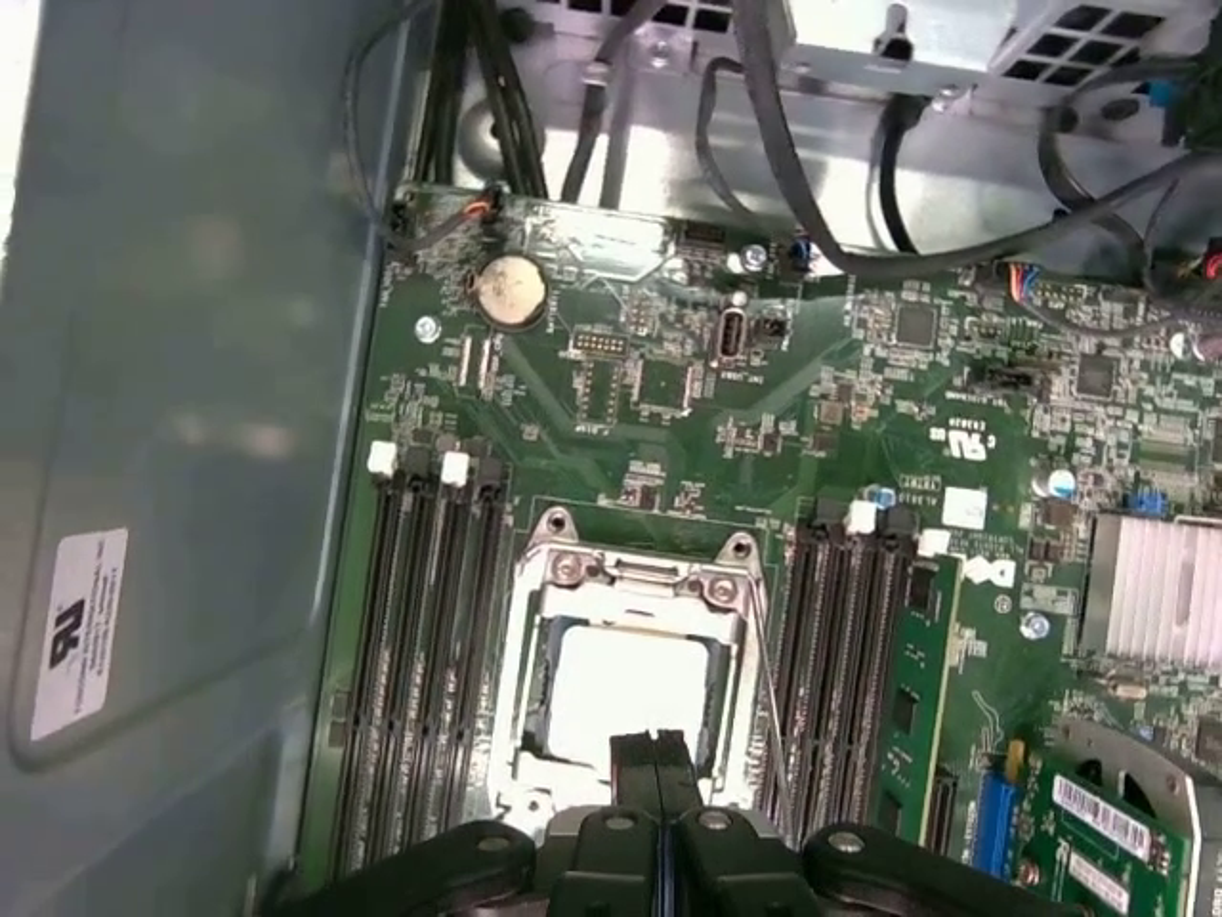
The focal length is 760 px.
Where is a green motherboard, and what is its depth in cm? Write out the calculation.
Location: (909, 453)
Opposite edges: (342, 544), (1091, 544)
Span in the image = 1091 - 342 = 749 px
Actual span ≈ 22.7 cm
Depth = focal length · actual span / span in the image = 760 · 22.7 / 749 = 23.0 cm
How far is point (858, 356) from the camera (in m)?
0.230
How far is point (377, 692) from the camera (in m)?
0.223
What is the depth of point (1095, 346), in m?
0.232
